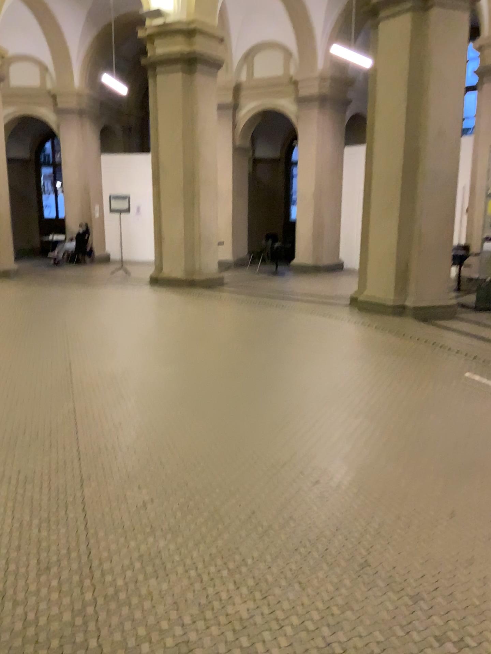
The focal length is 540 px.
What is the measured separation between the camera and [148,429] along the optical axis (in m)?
3.50

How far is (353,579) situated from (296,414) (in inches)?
69.1

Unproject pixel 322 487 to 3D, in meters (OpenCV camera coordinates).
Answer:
(0.40, 0.86, 2.78)

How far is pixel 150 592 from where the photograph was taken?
200cm

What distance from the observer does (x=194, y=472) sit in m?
2.93

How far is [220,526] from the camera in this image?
2420 mm

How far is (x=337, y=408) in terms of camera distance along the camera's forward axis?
391cm

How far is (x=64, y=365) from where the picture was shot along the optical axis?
4.84m

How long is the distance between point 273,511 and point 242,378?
2.07 meters

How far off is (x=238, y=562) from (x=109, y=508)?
0.73 m

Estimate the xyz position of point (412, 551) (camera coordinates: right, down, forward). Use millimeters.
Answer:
(693, 962, 2256)

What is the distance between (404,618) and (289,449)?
4.62ft

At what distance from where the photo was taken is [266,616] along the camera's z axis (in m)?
1.89

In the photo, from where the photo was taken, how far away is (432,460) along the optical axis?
3107 mm

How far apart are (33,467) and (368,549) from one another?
1826mm

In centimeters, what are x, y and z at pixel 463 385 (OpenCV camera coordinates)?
(178, 54, 443)

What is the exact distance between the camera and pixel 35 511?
2.55 m
